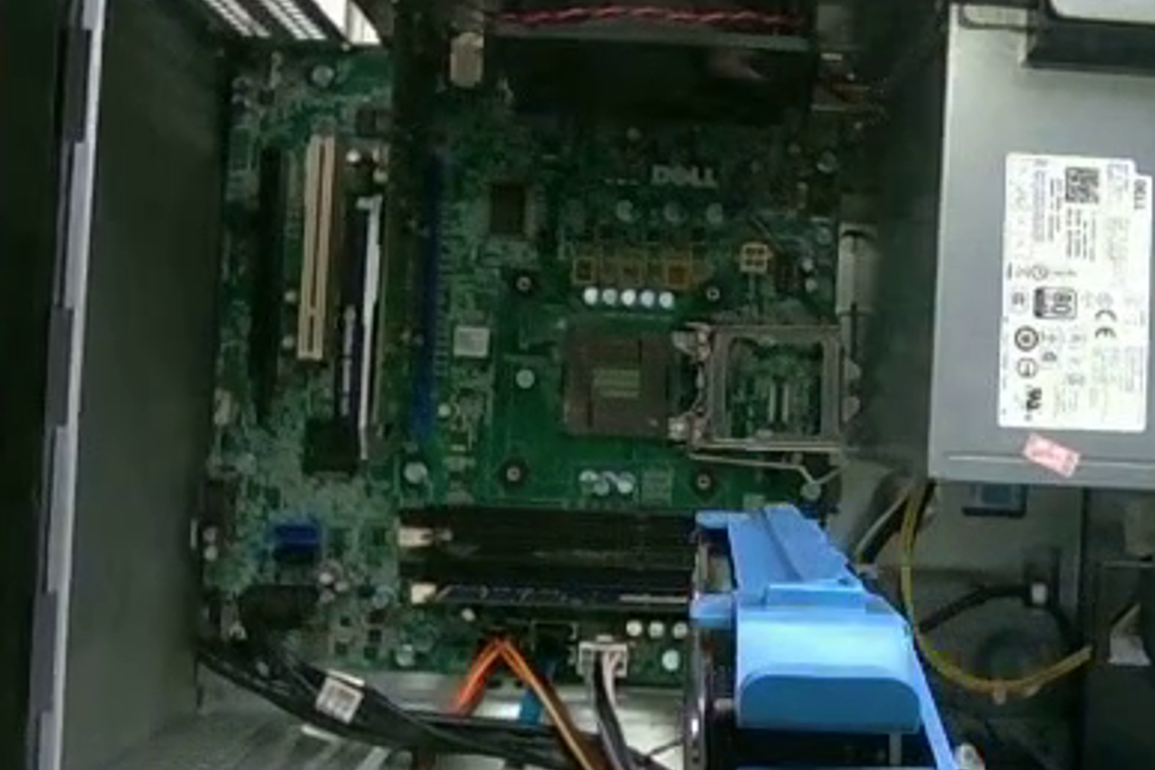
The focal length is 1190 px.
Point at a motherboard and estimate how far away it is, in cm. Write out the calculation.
Location: (520, 332)
Opposite edges: (218, 346), (845, 395)
Size in pixels = sqrt((845 - 218)^2 + (395 - 346)^2) = 629 px
Physical size ≈ 24.5 cm
Depth = focal length * physical size / size in pixels = 1190 * 24.5 / 629 = 46.4 cm
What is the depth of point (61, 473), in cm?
31.2
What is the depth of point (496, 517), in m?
0.462
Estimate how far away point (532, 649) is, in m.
0.451
